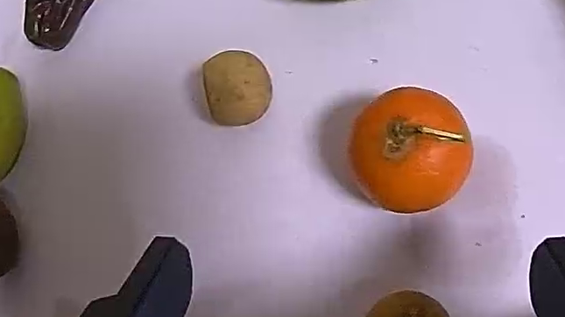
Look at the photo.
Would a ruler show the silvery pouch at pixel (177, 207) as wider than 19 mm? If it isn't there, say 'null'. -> null
Measure the width of the orange at pixel (411, 149) from the image. If it isn't there, say 'null'. -> 35 mm.
